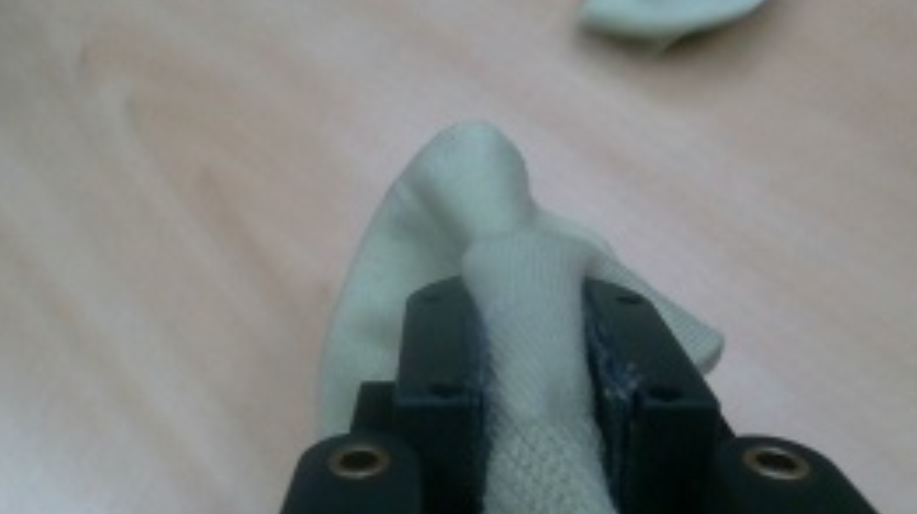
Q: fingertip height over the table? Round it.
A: 0.05 m
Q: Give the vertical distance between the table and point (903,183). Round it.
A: 0.00 m
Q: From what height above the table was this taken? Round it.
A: 0.15 m
